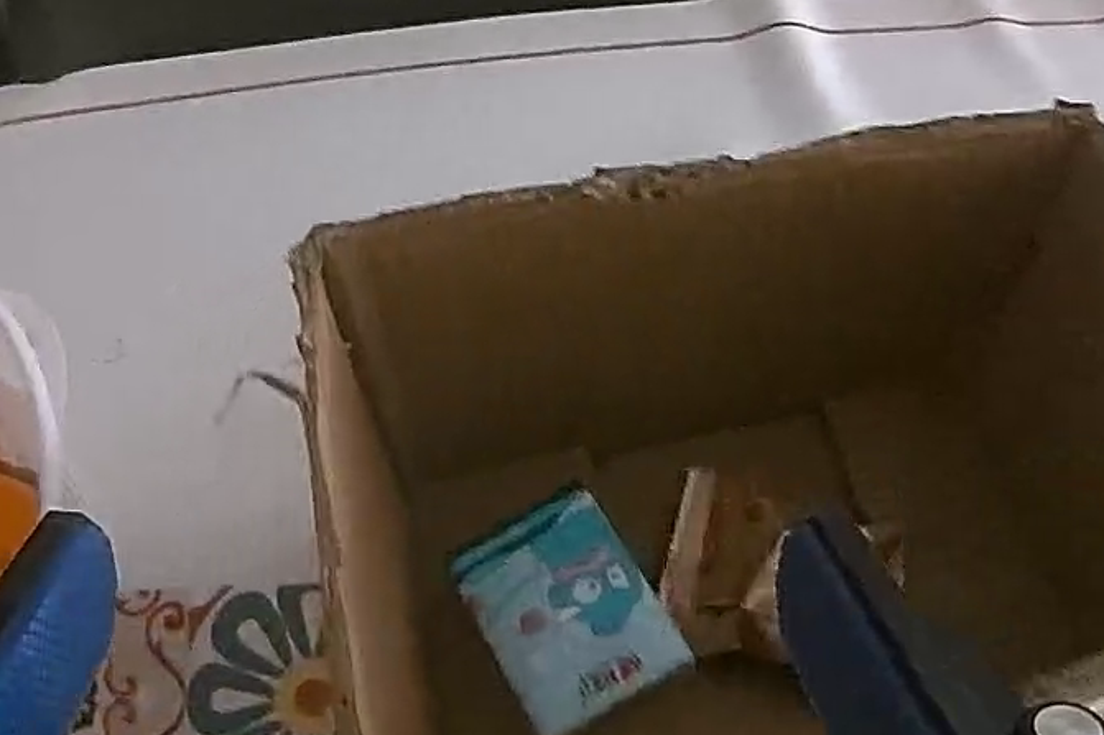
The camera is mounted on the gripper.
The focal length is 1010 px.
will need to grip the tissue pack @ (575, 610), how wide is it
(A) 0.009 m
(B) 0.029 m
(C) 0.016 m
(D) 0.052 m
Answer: (D) 0.052 m
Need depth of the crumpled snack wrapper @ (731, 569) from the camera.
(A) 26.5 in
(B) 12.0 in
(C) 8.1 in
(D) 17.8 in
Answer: (B) 12.0 in
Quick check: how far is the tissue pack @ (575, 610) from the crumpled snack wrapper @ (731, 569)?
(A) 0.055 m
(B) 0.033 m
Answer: (A) 0.055 m
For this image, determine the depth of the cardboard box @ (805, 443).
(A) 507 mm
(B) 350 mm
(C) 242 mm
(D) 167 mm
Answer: (B) 350 mm
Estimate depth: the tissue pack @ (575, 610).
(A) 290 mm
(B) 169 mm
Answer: (A) 290 mm
